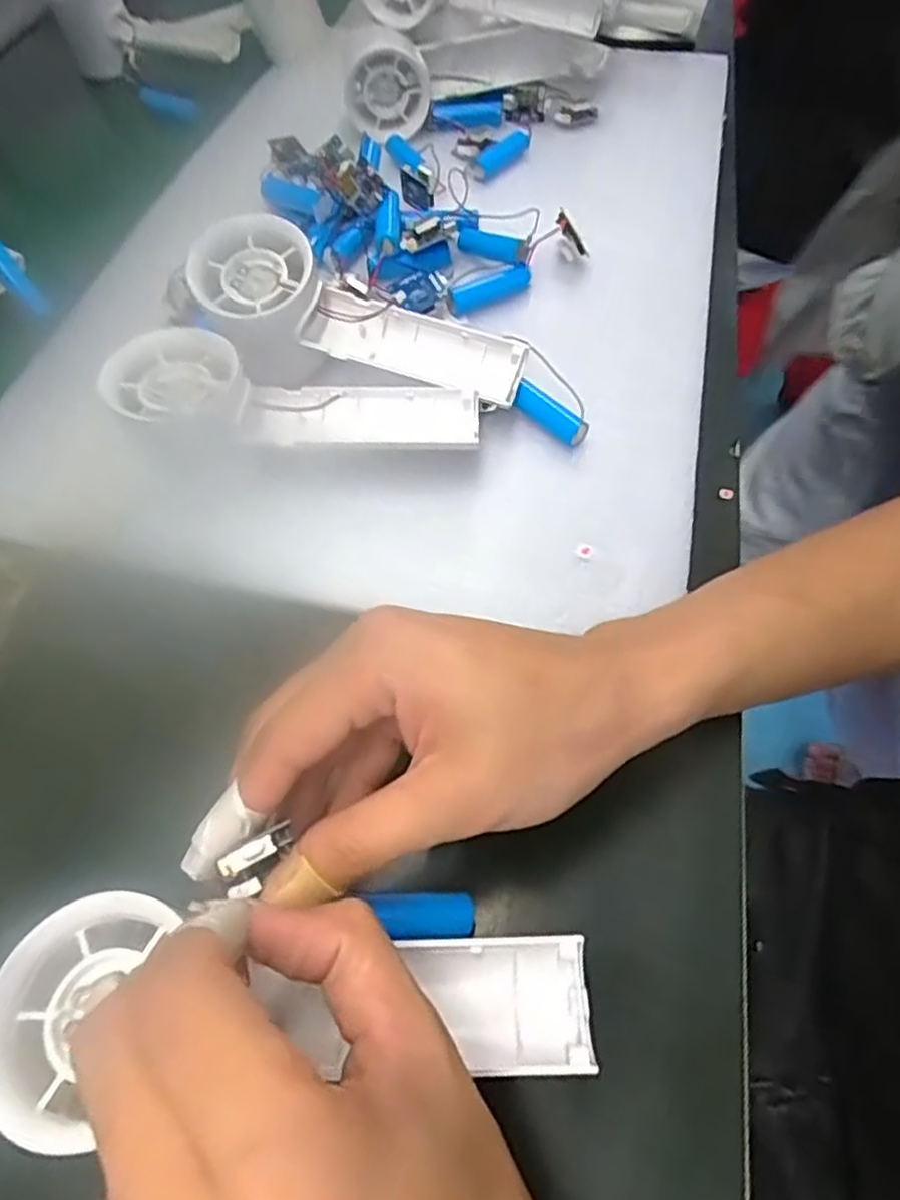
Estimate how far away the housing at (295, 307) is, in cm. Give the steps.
Edges: (193, 245), (507, 408)
Actual span ~ 16.9 cm
Span in the image = sqrt((507 - 193)**2 + (408 - 245)**2) = 354 px
Focal length ~ 710 px
Depth = focal length * actual span / span in the image = 710 * 16.9 / 354 = 33.9 cm
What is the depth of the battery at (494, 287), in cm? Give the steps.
Edges: (447, 305), (531, 275)
Actual span ~ 5.0 cm
Span in the image = sqrt((531 - 447)**2 + (305 - 275)**2) = 89 px
Depth = focal length * actual span / span in the image = 710 * 5.0 / 89 = 39.9 cm
